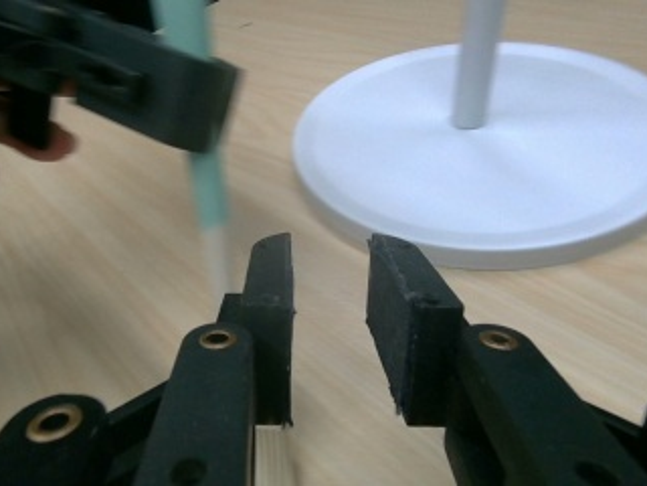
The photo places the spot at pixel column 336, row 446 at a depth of 6.1 in.
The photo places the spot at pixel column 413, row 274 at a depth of 3.0 in.
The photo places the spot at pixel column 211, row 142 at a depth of 4.7 in.
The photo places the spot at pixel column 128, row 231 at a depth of 10.0 in.
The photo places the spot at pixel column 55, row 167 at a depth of 12.6 in.
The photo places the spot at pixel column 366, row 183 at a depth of 9.4 in.
